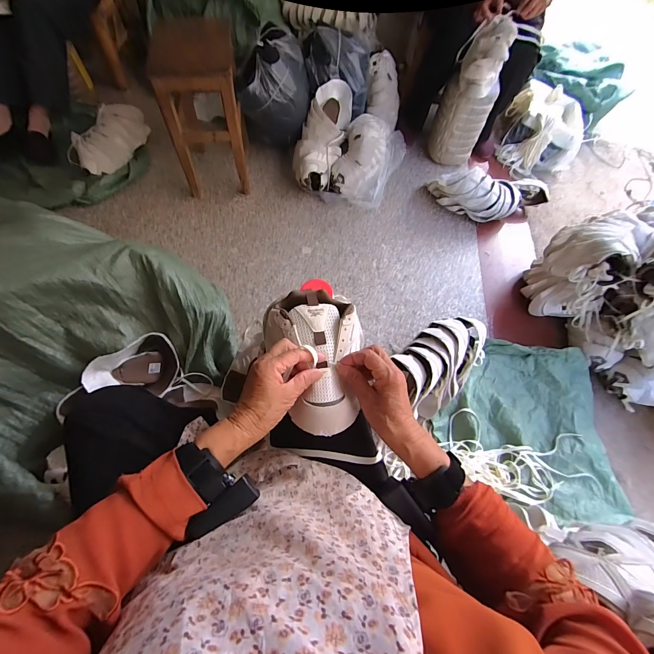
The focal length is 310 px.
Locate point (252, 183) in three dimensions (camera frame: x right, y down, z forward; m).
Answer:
(-0.295, -0.564, 1.207)

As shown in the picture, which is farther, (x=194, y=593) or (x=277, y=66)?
(x=277, y=66)

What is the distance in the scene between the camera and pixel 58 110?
3.843 feet

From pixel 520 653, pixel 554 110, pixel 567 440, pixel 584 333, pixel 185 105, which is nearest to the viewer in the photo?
pixel 520 653

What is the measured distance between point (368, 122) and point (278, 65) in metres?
0.363

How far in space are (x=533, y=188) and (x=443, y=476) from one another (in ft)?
4.867

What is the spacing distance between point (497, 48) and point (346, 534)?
4.660 ft

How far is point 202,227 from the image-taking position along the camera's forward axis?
3.584 ft

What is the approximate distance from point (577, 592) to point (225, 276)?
99.9 centimetres

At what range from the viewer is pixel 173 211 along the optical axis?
1103mm

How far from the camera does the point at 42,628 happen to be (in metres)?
0.206

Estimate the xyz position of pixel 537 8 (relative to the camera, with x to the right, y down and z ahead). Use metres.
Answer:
(0.661, -1.008, 0.984)

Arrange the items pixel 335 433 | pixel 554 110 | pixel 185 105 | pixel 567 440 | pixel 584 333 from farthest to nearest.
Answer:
pixel 554 110
pixel 185 105
pixel 584 333
pixel 567 440
pixel 335 433

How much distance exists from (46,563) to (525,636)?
34.0cm

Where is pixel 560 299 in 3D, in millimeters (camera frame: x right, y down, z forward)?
(719, -86, 970)

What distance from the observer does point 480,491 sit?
336 mm

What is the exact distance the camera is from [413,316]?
3.282ft

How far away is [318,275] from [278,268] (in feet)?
0.441

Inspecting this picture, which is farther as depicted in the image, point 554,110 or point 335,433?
point 554,110

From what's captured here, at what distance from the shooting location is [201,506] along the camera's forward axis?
298mm

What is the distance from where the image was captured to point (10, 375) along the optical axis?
0.658 metres

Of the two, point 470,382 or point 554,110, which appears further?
point 554,110

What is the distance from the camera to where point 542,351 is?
94.5 centimetres
